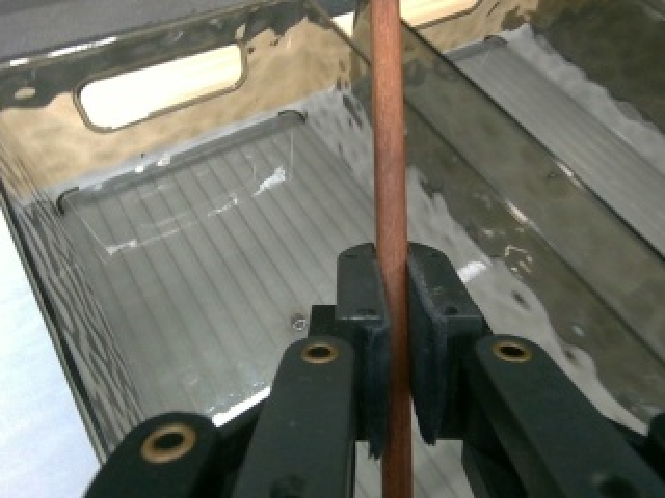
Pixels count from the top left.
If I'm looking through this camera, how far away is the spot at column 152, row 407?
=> It's roughly 19.1 centimetres from the lens.
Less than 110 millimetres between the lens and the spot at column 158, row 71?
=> No.
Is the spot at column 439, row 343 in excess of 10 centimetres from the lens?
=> No.
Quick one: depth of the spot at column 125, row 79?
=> Its depth is about 22.2 centimetres.
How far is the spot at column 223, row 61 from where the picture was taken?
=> Looks like 23.9 centimetres.
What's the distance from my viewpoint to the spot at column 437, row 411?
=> About 7.7 centimetres.
